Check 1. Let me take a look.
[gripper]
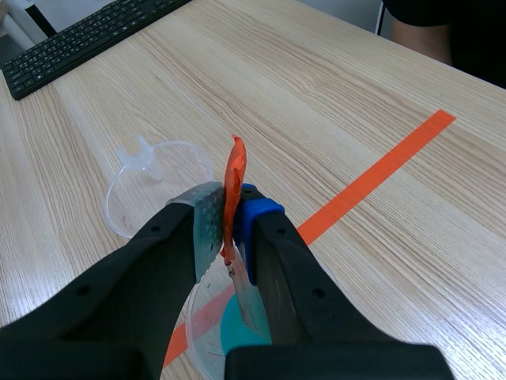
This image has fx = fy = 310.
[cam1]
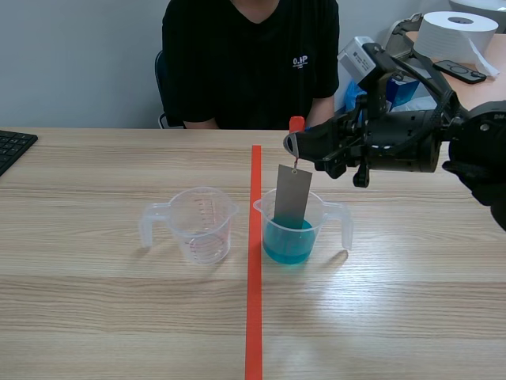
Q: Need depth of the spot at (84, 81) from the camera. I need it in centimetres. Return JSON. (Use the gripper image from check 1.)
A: {"answer_cm": 52.2}
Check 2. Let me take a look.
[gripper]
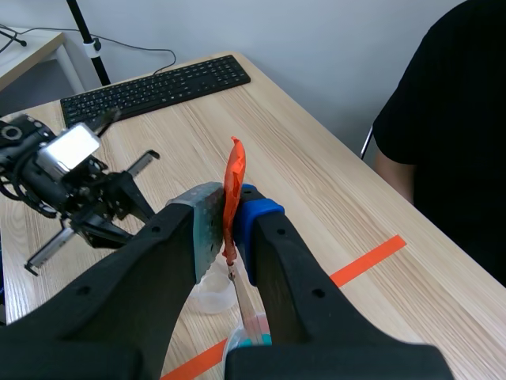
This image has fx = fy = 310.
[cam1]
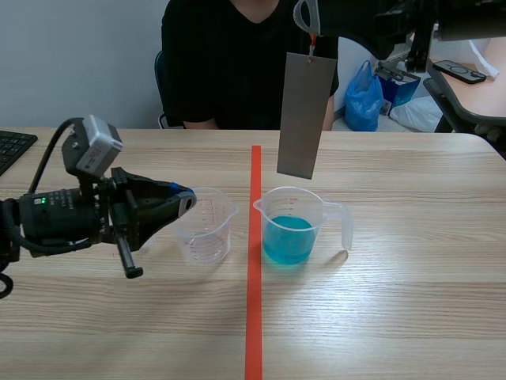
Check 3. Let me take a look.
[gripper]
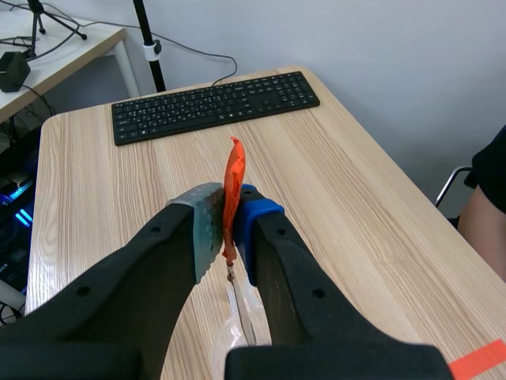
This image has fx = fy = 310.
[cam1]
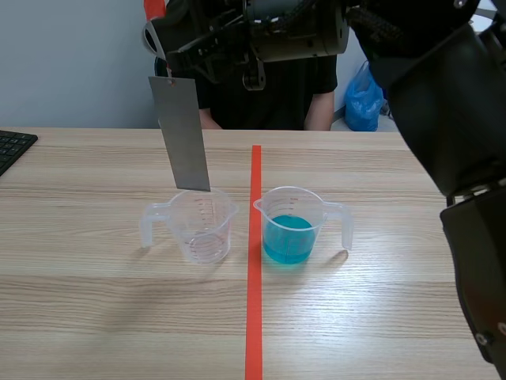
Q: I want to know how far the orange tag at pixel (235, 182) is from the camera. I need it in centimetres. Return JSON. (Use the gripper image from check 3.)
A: {"answer_cm": 11.1}
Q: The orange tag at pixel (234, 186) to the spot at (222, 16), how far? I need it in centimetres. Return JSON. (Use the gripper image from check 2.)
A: {"answer_cm": 81.3}
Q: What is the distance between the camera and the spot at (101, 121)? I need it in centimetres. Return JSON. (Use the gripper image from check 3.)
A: {"answer_cm": 62.7}
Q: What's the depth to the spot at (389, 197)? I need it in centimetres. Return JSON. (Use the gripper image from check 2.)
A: {"answer_cm": 52.9}
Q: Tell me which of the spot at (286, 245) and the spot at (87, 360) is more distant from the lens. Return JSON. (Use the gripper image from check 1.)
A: {"answer": "spot at (286, 245)"}
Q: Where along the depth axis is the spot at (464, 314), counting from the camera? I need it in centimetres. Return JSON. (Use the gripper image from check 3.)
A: {"answer_cm": 39.0}
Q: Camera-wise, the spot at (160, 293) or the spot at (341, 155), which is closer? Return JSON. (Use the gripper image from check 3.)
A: {"answer": "spot at (160, 293)"}
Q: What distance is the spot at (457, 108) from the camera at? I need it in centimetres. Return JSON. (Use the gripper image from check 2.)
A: {"answer_cm": 46.7}
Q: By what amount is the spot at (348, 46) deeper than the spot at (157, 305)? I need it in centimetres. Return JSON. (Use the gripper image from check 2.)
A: {"answer_cm": 70.5}
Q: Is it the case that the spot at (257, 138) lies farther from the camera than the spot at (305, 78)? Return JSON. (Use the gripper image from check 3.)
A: {"answer": false}
